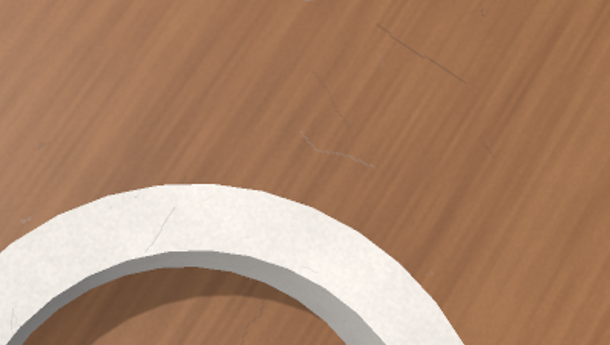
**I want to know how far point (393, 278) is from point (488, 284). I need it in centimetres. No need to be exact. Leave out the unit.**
3

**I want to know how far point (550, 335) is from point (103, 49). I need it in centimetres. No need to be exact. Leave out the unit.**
10

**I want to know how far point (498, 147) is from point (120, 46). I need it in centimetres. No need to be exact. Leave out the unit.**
8

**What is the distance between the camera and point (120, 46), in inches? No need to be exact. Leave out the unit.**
8

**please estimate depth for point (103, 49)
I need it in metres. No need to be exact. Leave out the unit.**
0.19

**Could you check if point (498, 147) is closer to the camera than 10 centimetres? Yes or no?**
No.

